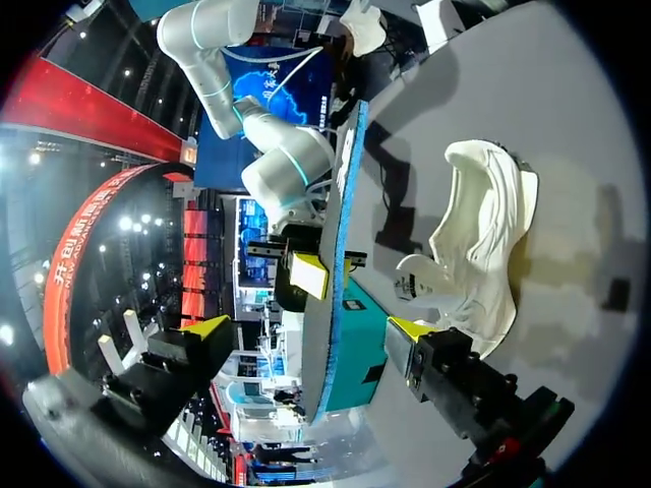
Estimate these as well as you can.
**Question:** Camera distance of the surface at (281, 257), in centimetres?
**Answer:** 23.3 centimetres, roughly.

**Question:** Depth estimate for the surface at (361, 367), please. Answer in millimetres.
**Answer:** The surface at (361, 367) sits about 440 millimetres away.

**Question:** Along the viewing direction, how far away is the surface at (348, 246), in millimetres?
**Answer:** Its depth is about 764 millimetres.

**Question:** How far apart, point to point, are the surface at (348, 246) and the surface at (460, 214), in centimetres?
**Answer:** My estimate is 55.9 centimetres.

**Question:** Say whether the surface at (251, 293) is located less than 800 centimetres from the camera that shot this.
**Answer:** yes

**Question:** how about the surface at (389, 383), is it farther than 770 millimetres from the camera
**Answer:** no

